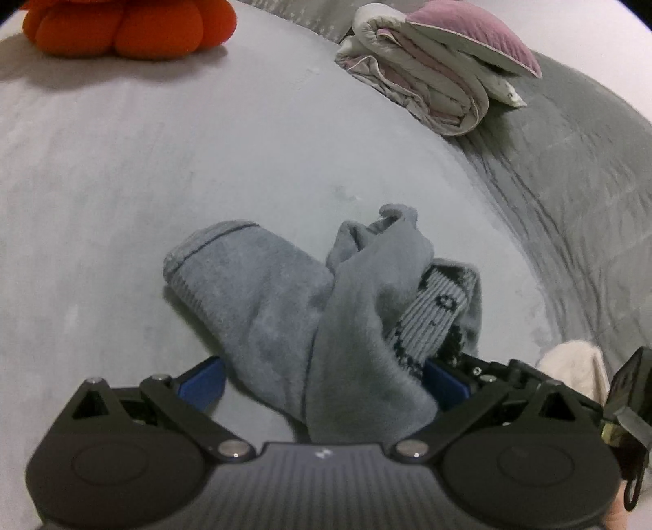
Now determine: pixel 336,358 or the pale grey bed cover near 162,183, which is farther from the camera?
The pale grey bed cover near 162,183
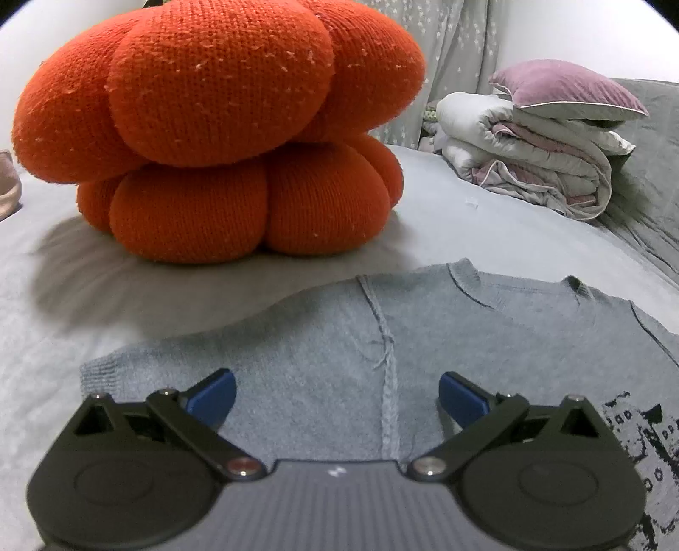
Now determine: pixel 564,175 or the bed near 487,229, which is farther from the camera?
Pixel 564,175
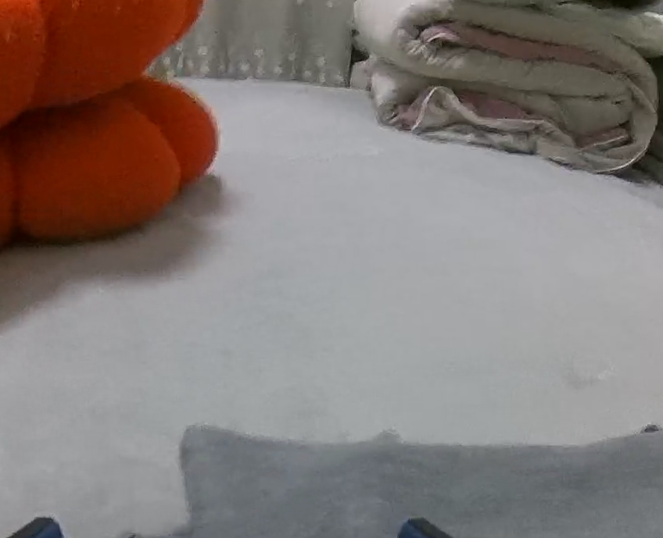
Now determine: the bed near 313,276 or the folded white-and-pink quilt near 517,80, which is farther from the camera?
The folded white-and-pink quilt
